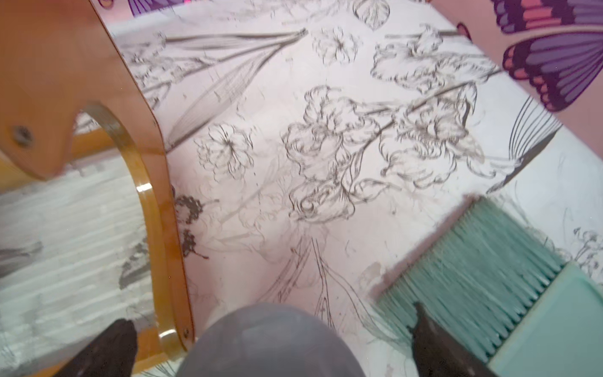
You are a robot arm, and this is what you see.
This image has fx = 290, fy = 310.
Question: Compared to the point at x=220, y=373, how much farther from the lens is the point at x=480, y=189 (cm)? Leave out the unit.
Answer: 14.8

Question: Is the point at x=169, y=300 nearer the camera than the point at x=255, y=193 is? Reply YES or NO.
Answer: YES

Question: Estimate the true distance between the point at x=508, y=216 and the point at x=220, y=373. (Unit: cm) Leave out the unit.
Answer: 22.5

Question: In this picture, how far from the camera is the point at x=330, y=208 (cm)? Leave out the unit.
Answer: 24.1

Question: Between the point at x=169, y=300 and the point at x=480, y=189, what's the distance (cm)? Leave out the unit.
Answer: 24.8

Question: How far off is the point at x=564, y=196 from whoever took this picture (cm)? Leave out the unit.
Answer: 25.2

